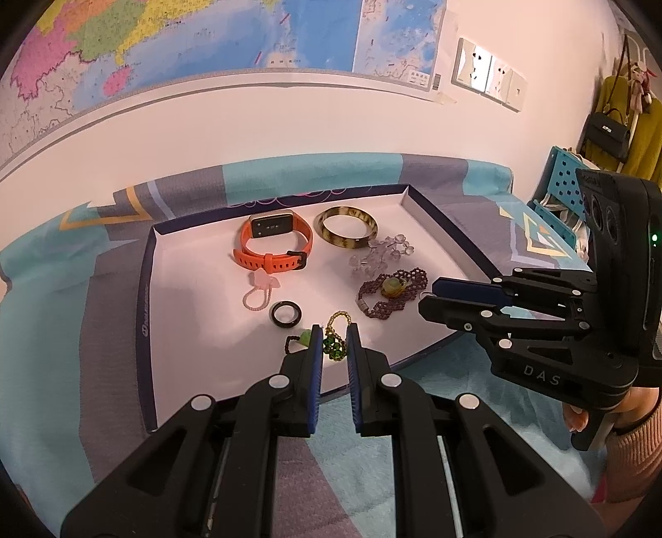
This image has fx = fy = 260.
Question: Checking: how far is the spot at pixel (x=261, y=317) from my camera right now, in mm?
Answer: Close to 181 mm.

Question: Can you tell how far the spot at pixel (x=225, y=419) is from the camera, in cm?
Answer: Its depth is about 6.5 cm.

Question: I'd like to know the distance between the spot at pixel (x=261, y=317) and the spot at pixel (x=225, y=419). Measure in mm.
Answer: It's about 119 mm.

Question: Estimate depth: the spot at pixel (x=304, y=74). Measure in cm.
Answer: About 23.0 cm.

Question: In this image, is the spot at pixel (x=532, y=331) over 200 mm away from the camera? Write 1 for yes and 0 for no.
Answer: 0

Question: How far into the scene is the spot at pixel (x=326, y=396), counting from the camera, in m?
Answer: About 0.126 m from the camera.

